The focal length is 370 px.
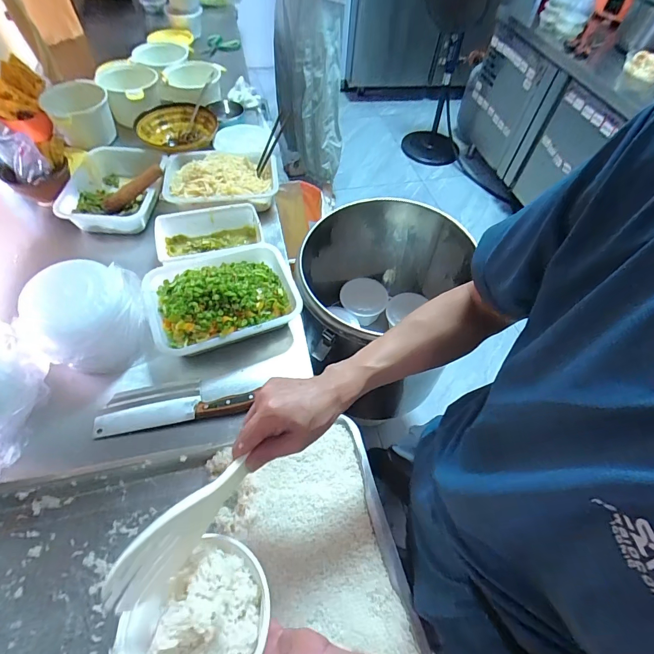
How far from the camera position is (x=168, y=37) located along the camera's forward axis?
1343mm

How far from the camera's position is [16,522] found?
524 mm

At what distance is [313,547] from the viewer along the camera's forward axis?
527mm

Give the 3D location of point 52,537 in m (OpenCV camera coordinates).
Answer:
(-0.385, 0.296, 0.523)

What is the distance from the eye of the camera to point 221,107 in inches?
46.81

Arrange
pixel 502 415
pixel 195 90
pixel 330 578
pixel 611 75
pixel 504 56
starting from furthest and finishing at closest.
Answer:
pixel 504 56 > pixel 611 75 > pixel 195 90 > pixel 330 578 > pixel 502 415

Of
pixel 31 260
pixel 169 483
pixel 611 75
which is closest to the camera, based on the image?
pixel 169 483

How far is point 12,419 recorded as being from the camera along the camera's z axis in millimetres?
615

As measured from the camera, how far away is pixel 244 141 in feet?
3.329

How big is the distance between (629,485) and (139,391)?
2.323 ft

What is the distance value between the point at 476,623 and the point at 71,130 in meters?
1.356

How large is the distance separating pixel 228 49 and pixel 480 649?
1865 millimetres

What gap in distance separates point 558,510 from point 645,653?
2.98 inches

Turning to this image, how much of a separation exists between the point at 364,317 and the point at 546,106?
4.983 ft

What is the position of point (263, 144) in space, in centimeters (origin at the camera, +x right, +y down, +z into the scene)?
(-17.8, -51.0, 104.4)

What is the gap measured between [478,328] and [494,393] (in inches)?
4.33

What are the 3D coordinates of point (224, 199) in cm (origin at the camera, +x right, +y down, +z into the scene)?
(-24.5, -30.4, 89.0)

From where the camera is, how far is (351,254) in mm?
1401

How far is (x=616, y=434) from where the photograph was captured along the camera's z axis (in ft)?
0.716

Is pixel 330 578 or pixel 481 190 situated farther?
pixel 481 190

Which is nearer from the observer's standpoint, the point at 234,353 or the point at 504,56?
the point at 234,353

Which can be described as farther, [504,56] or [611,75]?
[504,56]

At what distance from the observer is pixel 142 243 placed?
3.091 feet
